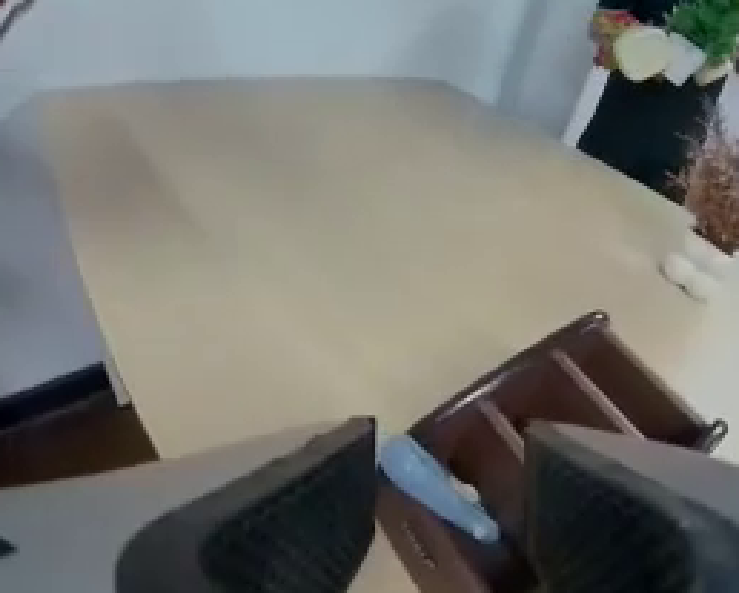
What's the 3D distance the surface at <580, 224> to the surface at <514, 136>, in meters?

0.366 m

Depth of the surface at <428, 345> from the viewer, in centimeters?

34.6 cm

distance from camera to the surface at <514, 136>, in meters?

0.840 m

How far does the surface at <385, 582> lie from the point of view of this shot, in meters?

0.214 m

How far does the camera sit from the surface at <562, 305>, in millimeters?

417 mm

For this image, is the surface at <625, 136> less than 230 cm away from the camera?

yes

